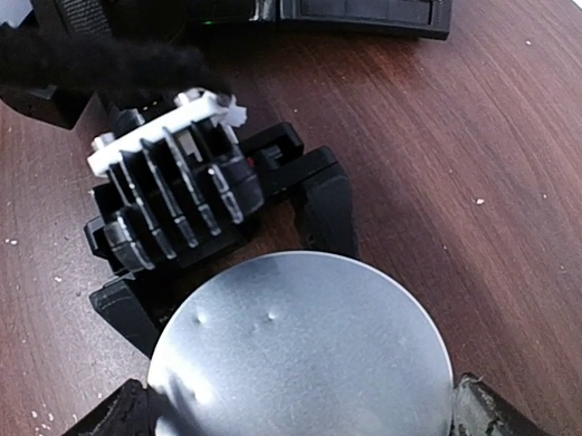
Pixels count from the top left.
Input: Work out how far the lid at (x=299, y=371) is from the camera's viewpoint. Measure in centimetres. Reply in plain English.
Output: The depth is 9.2 centimetres.
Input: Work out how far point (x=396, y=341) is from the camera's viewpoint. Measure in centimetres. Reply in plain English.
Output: The depth is 9.4 centimetres.
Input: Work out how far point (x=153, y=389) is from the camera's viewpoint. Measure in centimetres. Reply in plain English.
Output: The depth is 9.2 centimetres.
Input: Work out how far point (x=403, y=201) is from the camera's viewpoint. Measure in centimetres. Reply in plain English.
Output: The depth is 21.7 centimetres.
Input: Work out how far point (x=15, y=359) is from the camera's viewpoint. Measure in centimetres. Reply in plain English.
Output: The depth is 18.6 centimetres.
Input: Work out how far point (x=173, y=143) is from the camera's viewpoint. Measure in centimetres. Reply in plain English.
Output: The depth is 8.1 centimetres.
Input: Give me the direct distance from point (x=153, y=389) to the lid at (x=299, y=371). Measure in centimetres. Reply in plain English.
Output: Just about 4.0 centimetres.
